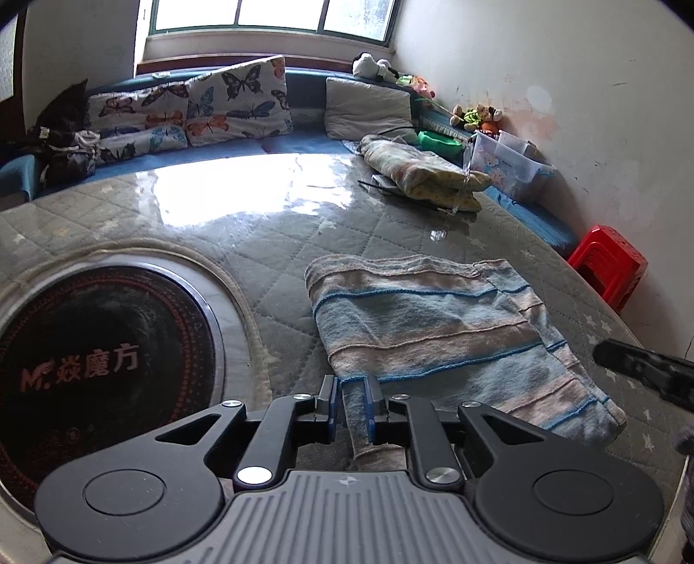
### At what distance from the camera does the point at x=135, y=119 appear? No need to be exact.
116 cm

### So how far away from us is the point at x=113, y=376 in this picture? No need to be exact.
18 cm

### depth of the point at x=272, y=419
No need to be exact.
9 cm

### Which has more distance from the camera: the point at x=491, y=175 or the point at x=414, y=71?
the point at x=414, y=71

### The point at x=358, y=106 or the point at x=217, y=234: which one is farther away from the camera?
the point at x=358, y=106

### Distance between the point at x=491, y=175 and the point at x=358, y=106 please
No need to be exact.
90 cm

